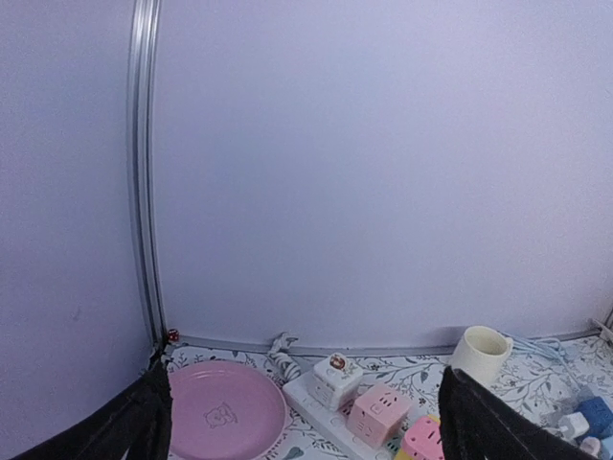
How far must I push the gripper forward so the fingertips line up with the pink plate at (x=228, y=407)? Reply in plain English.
Only counting the approach direction, the pink plate at (x=228, y=407) is forward of the fingertip plane by 8.2 inches.
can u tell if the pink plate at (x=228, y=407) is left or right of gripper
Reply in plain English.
Relative to the gripper, the pink plate at (x=228, y=407) is on the left.
